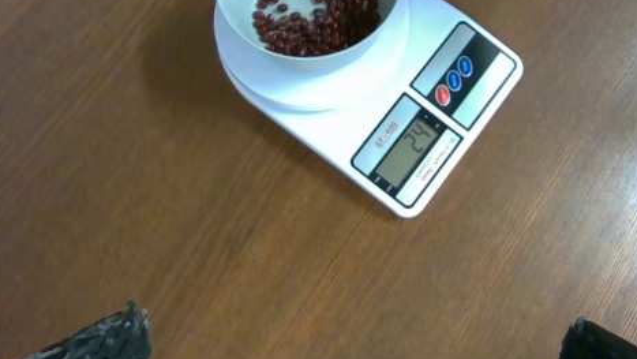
The 3D distance between the spot at (449, 187) and the spot at (158, 348) comes to 24.3 cm.
The 3D distance between the spot at (618, 295) and the spot at (233, 235) comes to 28.5 cm.
The 3D distance between the spot at (67, 290) and the spot at (59, 138) comes to 12.0 cm.
Seen from the camera, the spot at (158, 348) lies at a depth of 32.9 cm.
